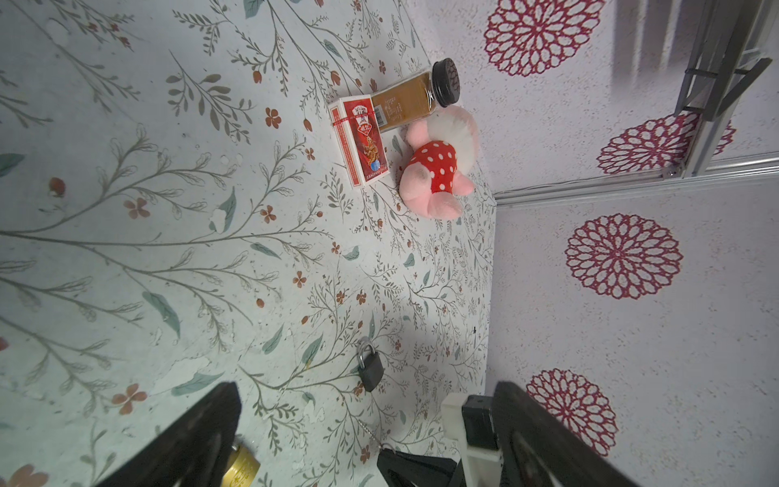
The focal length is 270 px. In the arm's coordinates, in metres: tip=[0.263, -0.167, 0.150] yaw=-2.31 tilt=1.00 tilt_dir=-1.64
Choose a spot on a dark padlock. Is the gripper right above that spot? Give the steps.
Dark padlock: at (371, 369)
Where the gripper would land: (195, 334)
Offset right in the picture: about 0.181 m
Offset up in the picture: about -0.068 m
Picture right, in the arm's axes = (cos(yaw), sin(yaw)) = (cos(-2.31), sin(-2.31)) = (-0.674, -0.739)
Picture up, in the arm's axes = (-sin(yaw), cos(yaw)) = (0.739, -0.674)
Move = offset right * picture right + offset up * picture up = 0.181 * (-0.674, -0.739) + (-0.068) * (0.739, -0.674) = (-0.172, -0.088) m
New position = tip + move = (0.263, -0.167) + (-0.172, -0.088) = (0.091, -0.255) m
Distance to move = sqrt((-0.172)^2 + (-0.088)^2) = 0.193 m
Lined up (within 0.02 m)? 0.193 >= 0.02, so no
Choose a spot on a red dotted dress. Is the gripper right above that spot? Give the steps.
Red dotted dress: at (436, 156)
Where the gripper would land: (195, 334)
Offset right in the picture: about 0.266 m
Offset up in the picture: about 0.182 m
Picture right, in the arm's axes = (cos(yaw), sin(yaw)) = (cos(-2.31), sin(-2.31)) = (-0.674, -0.739)
Picture up, in the arm's axes = (-sin(yaw), cos(yaw)) = (0.739, -0.674)
Move = offset right * picture right + offset up * picture up = 0.266 * (-0.674, -0.739) + 0.182 * (0.739, -0.674) = (-0.045, -0.319) m
New position = tip + move = (0.263, -0.167) + (-0.045, -0.319) = (0.218, -0.486) m
Distance to move = sqrt((-0.045)^2 + (-0.319)^2) = 0.322 m
Lined up (within 0.02 m)? 0.322 >= 0.02, so no
